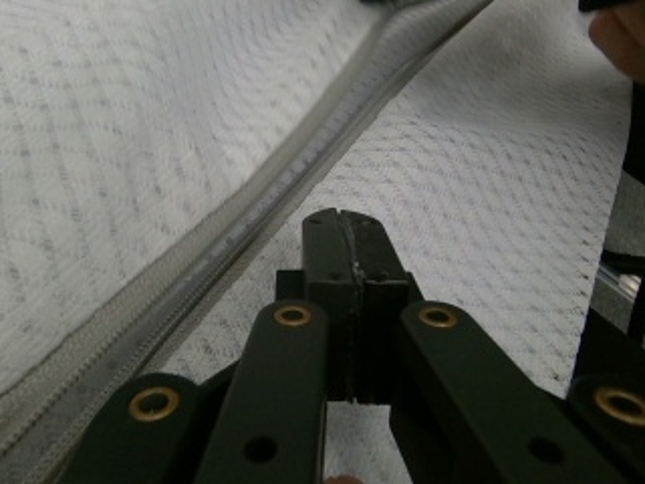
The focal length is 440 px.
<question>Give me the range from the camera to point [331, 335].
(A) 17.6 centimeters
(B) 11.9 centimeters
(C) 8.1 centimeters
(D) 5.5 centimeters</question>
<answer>(C) 8.1 centimeters</answer>
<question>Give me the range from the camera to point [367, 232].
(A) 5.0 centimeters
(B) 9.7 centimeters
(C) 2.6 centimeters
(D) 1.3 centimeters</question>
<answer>(B) 9.7 centimeters</answer>
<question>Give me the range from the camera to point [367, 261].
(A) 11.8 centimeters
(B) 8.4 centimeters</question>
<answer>(B) 8.4 centimeters</answer>
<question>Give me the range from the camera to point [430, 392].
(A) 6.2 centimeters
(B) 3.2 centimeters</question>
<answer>(A) 6.2 centimeters</answer>
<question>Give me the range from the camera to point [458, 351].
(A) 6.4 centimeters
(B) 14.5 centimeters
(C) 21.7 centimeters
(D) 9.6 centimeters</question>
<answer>(A) 6.4 centimeters</answer>
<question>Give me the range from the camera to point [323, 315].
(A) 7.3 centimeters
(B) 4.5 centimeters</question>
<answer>(A) 7.3 centimeters</answer>
